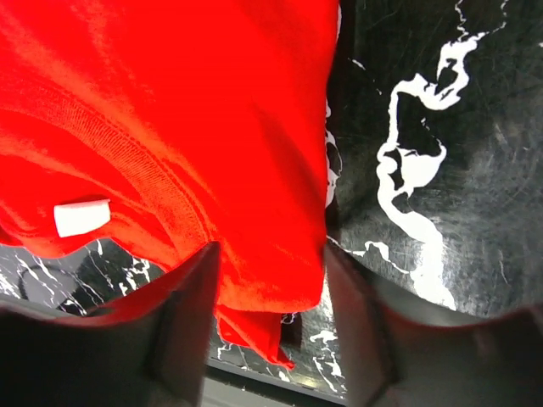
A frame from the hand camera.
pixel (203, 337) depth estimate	5 inches
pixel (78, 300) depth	13 inches
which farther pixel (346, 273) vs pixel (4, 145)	pixel (4, 145)
